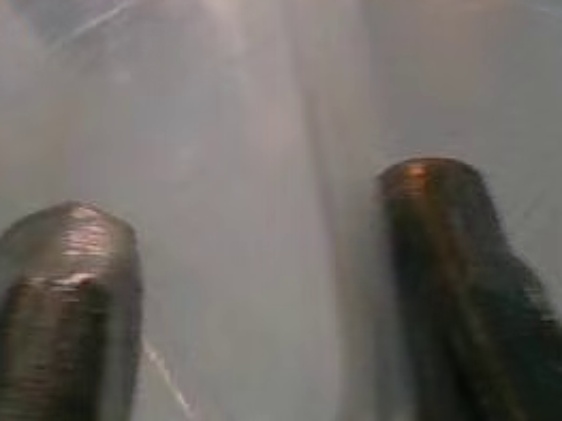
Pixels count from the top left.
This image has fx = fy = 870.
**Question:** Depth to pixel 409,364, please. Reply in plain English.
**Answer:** I'd estimate 0.083 m.

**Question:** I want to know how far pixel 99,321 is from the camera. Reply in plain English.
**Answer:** The depth is 0.074 m.

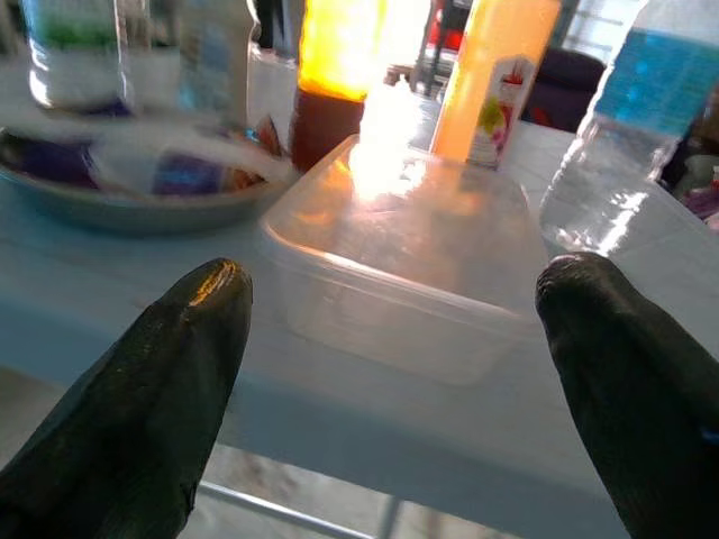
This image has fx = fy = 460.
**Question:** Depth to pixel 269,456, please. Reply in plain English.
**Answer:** I'd estimate 0.179 m.

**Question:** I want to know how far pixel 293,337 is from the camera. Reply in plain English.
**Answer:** The depth is 0.189 m.

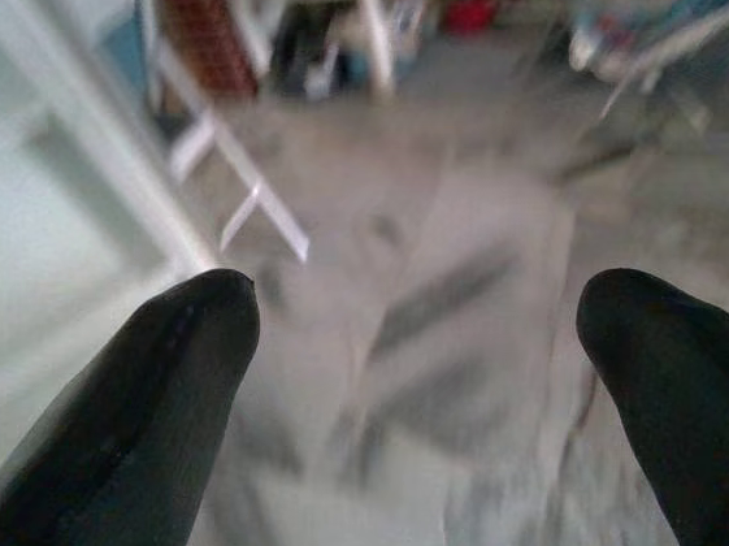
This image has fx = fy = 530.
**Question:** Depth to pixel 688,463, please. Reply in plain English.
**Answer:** I'd estimate 0.072 m.

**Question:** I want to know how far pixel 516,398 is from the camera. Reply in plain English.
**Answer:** The depth is 0.852 m.

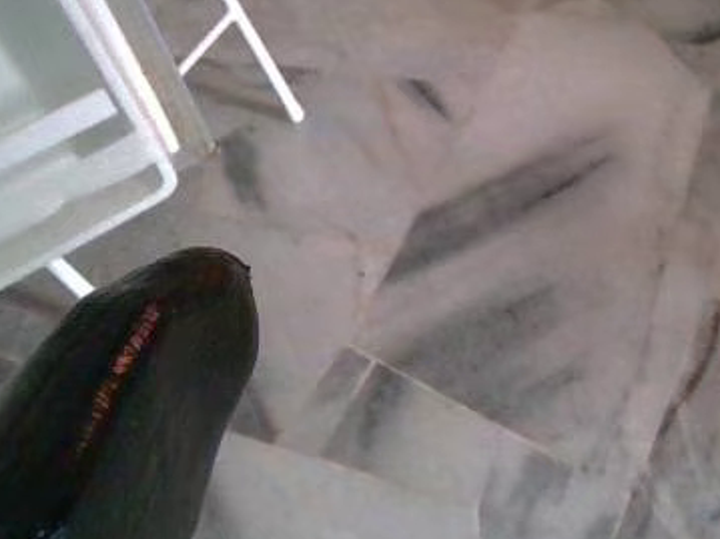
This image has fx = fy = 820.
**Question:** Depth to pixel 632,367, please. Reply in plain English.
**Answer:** I'd estimate 0.856 m.

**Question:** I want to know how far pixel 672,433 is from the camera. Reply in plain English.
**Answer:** The depth is 0.811 m.

